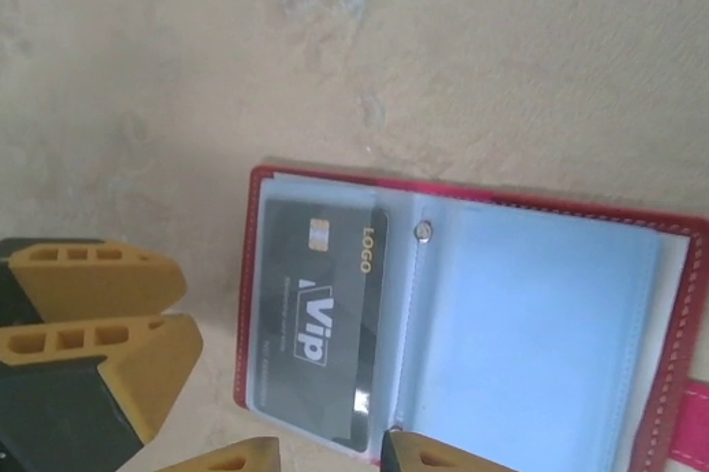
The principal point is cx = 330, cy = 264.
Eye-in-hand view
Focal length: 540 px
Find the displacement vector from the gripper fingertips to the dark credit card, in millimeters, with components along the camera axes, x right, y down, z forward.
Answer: (-3, -39, 104)
